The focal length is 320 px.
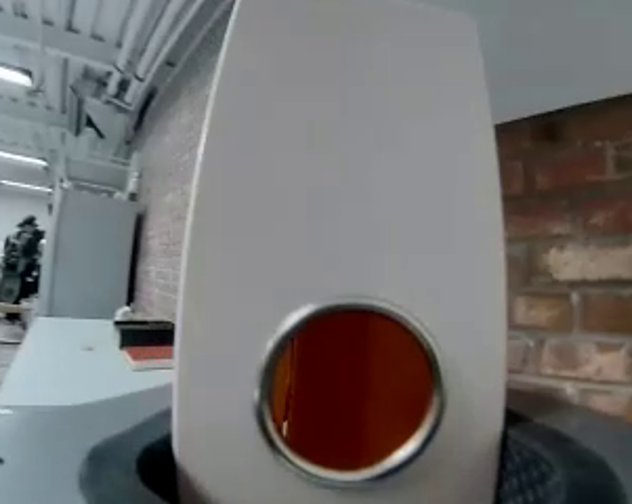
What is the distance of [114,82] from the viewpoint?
7.241ft

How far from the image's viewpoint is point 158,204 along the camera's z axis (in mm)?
1836

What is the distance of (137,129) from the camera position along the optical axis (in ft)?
10.098

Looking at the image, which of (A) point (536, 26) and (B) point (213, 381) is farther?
(A) point (536, 26)

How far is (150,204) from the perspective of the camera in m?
2.033

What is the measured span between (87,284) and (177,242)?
0.952m

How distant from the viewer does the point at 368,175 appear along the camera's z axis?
0.227 ft

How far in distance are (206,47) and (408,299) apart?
210.4 centimetres

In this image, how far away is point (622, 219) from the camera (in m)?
0.267

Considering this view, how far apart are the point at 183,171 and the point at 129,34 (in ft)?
3.615

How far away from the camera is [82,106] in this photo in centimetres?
255.6

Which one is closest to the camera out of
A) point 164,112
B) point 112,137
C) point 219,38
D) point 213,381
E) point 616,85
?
point 213,381

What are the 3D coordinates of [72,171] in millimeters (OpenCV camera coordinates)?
(-2041, -627, 2277)

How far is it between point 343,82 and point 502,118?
0.348m

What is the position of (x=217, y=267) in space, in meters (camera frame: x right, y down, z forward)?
(-0.021, 0.003, 0.066)

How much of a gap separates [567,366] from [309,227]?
1.344 feet

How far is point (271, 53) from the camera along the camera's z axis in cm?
7.1

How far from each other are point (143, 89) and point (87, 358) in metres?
2.245

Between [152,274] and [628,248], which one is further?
[152,274]

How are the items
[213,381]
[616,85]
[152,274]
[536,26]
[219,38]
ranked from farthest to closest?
1. [152,274]
2. [219,38]
3. [616,85]
4. [536,26]
5. [213,381]

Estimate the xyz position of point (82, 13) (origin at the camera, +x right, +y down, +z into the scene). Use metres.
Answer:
(-1.737, -1.656, 1.672)

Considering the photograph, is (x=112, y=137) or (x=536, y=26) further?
(x=112, y=137)

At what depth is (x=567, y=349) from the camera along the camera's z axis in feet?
1.009
